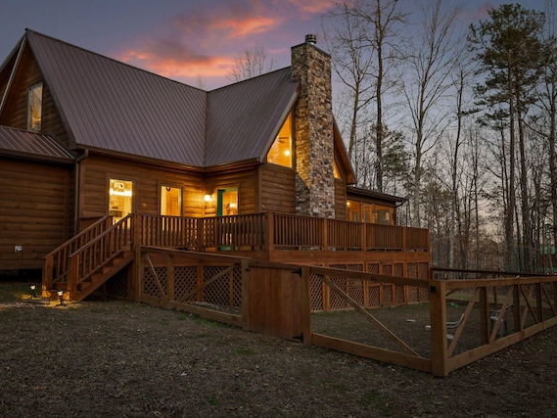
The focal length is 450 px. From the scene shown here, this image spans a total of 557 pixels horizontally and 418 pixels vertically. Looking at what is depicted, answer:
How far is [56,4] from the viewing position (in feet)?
76.8

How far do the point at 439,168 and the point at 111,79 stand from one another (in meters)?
27.4

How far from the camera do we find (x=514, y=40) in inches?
953

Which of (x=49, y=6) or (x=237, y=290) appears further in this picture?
(x=49, y=6)

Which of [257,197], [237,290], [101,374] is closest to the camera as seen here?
[101,374]

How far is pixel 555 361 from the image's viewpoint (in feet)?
24.2

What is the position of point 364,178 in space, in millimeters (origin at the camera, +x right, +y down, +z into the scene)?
(6644, -2339, 34364)

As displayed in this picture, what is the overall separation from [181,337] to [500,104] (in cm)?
2716

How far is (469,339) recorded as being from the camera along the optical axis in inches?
371

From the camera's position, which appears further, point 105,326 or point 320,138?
point 320,138

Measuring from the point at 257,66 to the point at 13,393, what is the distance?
99.2 feet

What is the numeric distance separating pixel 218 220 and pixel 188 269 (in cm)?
165

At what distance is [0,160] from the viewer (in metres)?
12.9

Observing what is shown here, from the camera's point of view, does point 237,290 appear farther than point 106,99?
No

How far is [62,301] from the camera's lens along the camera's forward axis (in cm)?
992

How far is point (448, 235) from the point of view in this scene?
125ft

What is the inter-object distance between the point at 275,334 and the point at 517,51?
935 inches

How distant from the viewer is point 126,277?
38.8 ft

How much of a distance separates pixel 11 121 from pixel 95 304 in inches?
438

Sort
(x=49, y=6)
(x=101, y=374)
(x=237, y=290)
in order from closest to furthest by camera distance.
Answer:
1. (x=101, y=374)
2. (x=237, y=290)
3. (x=49, y=6)

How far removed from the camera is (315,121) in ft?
55.7

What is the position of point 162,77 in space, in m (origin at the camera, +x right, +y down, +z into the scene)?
(-4.89, -5.55, 19.01)

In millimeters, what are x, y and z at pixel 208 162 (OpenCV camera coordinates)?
(-2580, -1709, 16654)
